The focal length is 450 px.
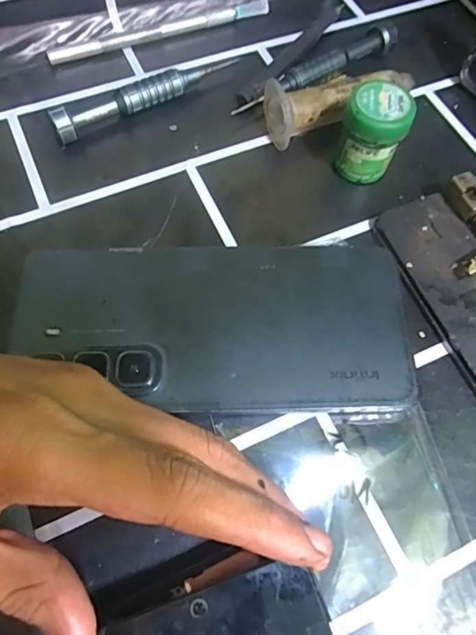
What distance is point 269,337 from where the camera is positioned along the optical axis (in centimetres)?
18.9

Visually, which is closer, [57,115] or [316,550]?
[316,550]

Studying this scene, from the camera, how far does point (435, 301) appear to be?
0.203 metres

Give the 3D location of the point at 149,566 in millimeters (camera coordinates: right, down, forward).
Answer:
(-32, 89, 162)

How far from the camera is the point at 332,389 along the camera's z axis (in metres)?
0.183

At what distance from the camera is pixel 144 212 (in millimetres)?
225

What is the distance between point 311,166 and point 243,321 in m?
0.106

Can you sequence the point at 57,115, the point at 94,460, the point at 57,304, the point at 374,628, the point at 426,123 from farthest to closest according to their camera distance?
the point at 426,123
the point at 57,115
the point at 57,304
the point at 374,628
the point at 94,460

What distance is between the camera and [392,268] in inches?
8.02

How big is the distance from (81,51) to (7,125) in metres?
0.065

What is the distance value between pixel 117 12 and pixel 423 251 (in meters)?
0.226

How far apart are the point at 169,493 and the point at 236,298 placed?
0.102 metres

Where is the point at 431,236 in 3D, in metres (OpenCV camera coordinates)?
(0.093, -0.039, 0.218)

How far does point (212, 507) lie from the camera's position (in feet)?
0.359

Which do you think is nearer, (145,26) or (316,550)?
(316,550)

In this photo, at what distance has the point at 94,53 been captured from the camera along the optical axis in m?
0.268

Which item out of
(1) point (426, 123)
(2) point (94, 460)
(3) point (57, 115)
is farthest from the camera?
(1) point (426, 123)

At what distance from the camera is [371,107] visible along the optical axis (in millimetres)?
206

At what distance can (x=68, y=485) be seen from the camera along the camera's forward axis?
0.346 ft

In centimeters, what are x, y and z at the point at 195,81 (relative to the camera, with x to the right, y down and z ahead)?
(-2.4, -13.4, 25.8)

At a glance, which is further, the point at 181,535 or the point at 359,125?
the point at 359,125

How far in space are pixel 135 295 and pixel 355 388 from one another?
0.330 feet

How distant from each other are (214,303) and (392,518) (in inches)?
4.31
